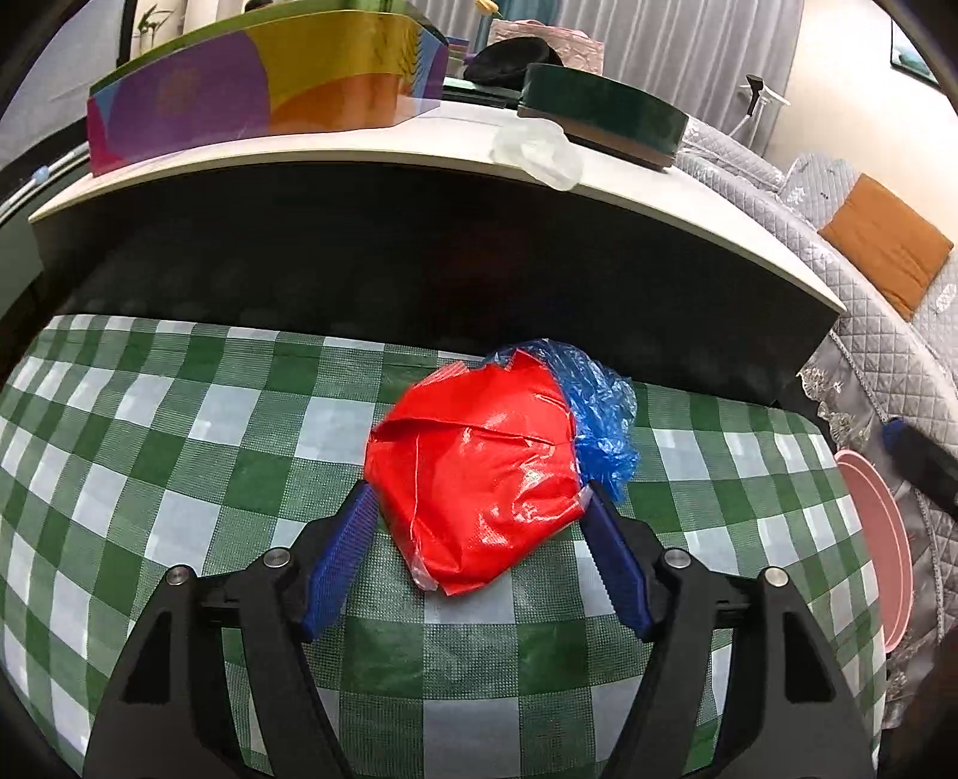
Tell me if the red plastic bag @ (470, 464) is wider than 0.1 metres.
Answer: Nope
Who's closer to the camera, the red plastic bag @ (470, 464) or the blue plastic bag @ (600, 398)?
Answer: red plastic bag
